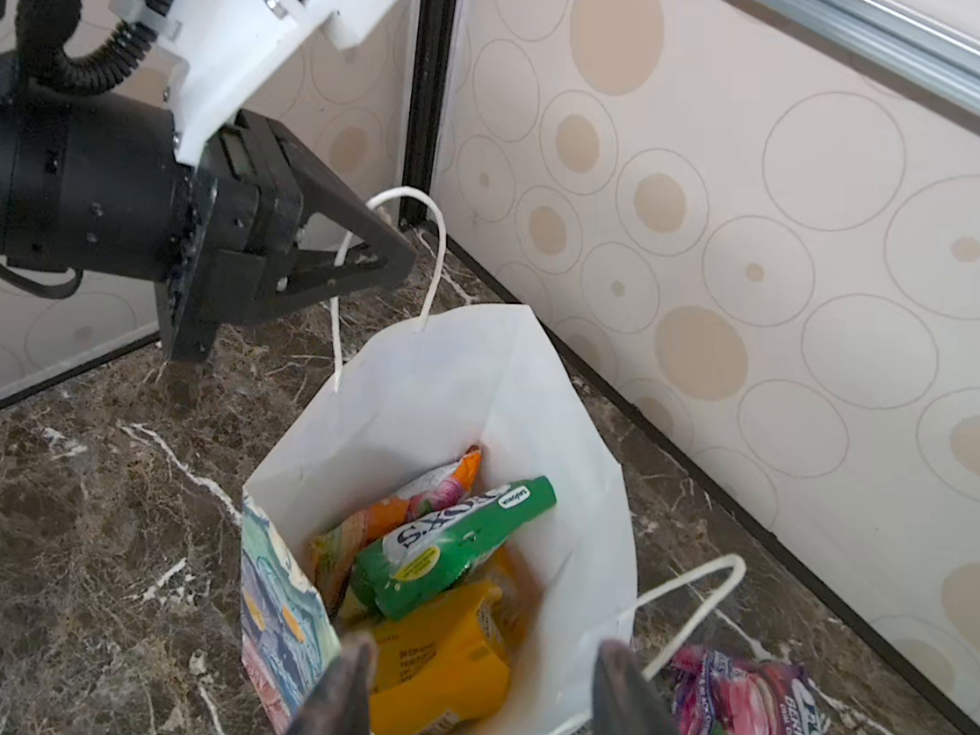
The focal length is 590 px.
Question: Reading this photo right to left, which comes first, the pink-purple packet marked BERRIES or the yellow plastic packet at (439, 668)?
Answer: The pink-purple packet marked BERRIES.

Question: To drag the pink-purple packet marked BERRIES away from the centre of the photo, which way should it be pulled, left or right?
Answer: Right.

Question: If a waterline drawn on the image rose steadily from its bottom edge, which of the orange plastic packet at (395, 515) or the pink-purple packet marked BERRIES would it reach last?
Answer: The orange plastic packet.

